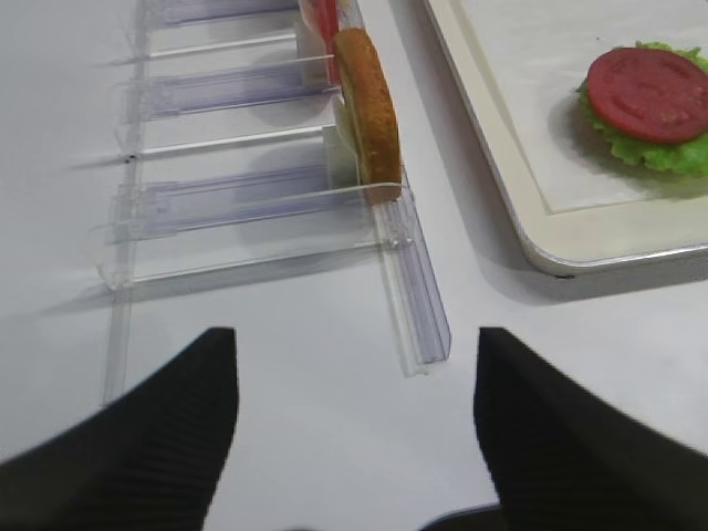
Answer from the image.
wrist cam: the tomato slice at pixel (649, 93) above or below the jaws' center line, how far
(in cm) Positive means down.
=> -3.0
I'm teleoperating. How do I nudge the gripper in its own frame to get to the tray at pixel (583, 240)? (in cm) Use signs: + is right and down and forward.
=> [13.8, 4.9, 20.0]
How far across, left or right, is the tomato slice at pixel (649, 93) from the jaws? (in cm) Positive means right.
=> 19.2
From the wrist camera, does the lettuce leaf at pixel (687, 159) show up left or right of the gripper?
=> right
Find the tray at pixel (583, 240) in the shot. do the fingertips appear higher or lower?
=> lower
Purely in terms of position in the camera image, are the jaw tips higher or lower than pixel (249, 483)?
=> higher
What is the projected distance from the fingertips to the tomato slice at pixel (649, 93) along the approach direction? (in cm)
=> 25.9
